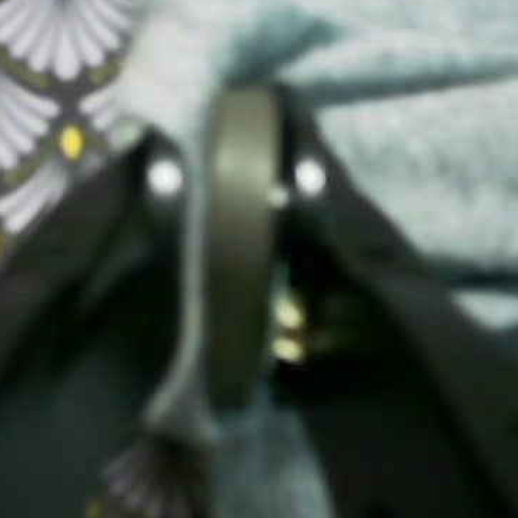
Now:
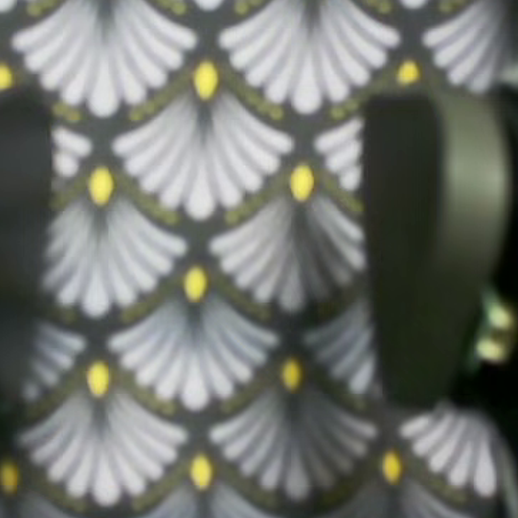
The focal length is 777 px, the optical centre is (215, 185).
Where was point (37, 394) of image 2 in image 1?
out of view
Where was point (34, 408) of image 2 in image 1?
out of view
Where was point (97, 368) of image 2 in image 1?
out of view
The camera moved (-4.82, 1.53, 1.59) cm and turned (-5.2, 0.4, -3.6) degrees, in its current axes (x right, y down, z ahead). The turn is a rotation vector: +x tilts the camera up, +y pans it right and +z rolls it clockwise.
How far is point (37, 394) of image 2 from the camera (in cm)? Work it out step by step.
In image 1: out of view, so can't triangulate
Depth by eye: about 15.6 cm
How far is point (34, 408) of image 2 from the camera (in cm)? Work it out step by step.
In image 1: out of view, so can't triangulate
Depth by eye: about 15.6 cm
